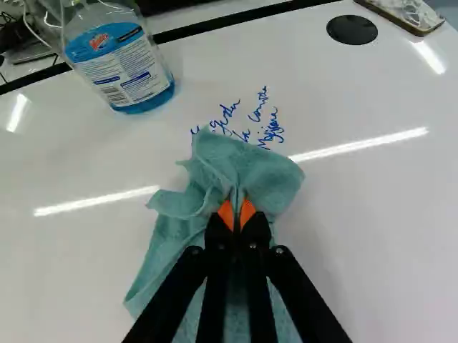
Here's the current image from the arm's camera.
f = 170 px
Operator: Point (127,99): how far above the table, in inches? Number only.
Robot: 1.3
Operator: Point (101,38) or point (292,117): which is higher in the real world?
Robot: point (101,38)
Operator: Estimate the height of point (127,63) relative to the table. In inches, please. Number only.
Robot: 3.0
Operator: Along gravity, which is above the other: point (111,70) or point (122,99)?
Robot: point (111,70)
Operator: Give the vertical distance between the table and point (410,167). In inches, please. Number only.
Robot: 0.0
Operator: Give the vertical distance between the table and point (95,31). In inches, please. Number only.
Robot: 4.6
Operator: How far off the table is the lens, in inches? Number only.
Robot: 8.5
